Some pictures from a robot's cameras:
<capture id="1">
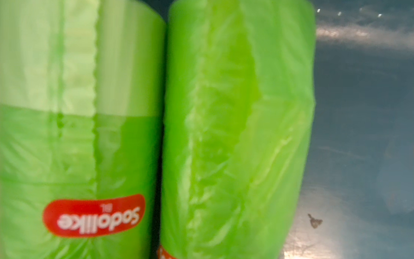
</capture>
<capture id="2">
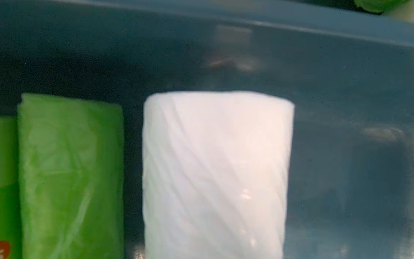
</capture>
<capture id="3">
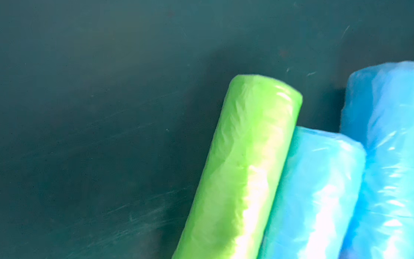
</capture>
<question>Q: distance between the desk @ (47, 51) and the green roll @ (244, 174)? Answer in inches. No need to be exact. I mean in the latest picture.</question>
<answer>5 inches.</answer>
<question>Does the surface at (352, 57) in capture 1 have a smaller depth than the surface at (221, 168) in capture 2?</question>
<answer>No.</answer>
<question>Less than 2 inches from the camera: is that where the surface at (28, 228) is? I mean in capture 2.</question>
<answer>No.</answer>
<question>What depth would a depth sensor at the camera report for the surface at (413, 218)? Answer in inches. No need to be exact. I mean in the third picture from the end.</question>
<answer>4 inches.</answer>
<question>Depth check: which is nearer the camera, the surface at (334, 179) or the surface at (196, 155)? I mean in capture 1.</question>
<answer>The surface at (196, 155).</answer>
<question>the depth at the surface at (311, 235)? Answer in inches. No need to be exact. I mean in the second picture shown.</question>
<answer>6 inches.</answer>
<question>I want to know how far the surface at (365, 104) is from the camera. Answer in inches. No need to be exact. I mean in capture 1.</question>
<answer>4 inches.</answer>
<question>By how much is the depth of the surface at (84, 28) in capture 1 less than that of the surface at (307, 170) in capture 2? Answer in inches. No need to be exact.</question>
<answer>4 inches.</answer>
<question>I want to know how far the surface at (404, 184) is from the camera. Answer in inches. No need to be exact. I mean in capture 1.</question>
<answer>4 inches.</answer>
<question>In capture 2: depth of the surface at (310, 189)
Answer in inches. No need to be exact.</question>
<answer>6 inches.</answer>
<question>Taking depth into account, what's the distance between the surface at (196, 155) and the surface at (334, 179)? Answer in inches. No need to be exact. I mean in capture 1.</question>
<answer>3 inches.</answer>
